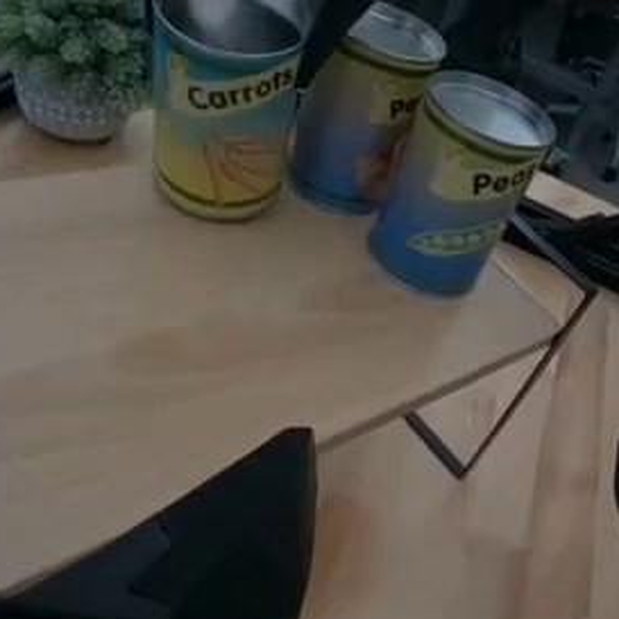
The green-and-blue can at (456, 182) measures 0.063 m across.
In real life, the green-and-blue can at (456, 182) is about 0.113 m long.
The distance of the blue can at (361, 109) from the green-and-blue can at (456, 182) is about 0.072 m.
